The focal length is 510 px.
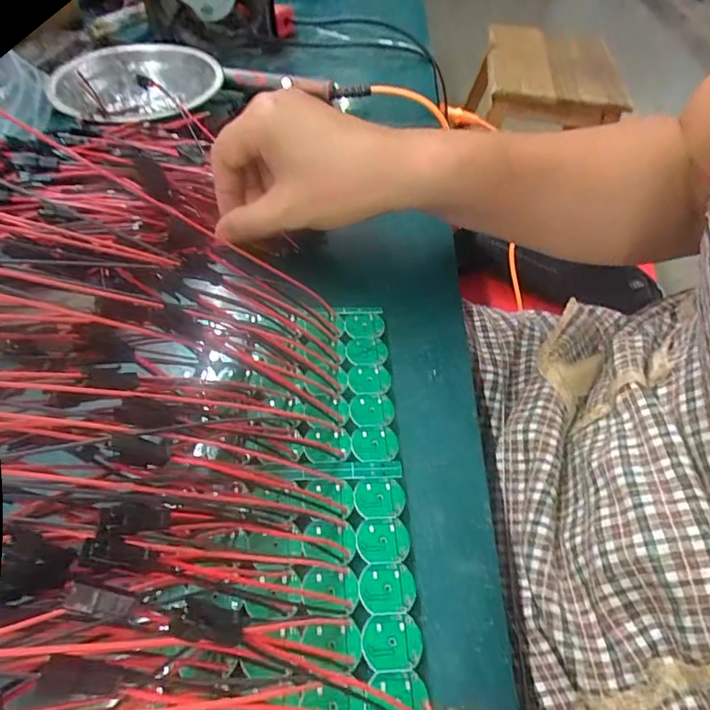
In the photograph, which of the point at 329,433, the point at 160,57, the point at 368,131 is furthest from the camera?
the point at 160,57

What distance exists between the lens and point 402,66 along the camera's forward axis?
1.751 feet

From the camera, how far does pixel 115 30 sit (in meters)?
0.472

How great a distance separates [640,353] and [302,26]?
1.596ft

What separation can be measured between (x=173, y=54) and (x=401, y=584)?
17.42 inches

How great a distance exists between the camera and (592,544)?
0.251 meters

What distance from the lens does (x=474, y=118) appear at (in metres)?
0.600

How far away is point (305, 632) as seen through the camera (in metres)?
0.188

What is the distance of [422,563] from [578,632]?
9.8 centimetres

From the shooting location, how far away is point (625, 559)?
0.235 metres

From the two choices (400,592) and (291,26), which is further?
(291,26)

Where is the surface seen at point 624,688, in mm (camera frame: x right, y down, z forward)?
(117, 144, 221)

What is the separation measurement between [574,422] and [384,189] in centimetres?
18.8

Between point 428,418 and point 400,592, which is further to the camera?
point 428,418

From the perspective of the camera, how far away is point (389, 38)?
54.0 cm

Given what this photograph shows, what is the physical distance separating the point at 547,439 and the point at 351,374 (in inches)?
4.97

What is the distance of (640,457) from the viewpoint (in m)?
0.260

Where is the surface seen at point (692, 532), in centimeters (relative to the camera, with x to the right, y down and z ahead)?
(14.7, 7.7, 22.3)

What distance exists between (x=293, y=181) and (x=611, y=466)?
22.5cm

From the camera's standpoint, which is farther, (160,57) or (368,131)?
(160,57)

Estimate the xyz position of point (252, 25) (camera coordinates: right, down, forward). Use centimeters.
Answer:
(-10.0, -32.1, 49.7)

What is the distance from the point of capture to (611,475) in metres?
0.260

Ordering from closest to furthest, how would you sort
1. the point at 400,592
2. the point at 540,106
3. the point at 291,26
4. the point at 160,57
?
the point at 400,592
the point at 160,57
the point at 291,26
the point at 540,106
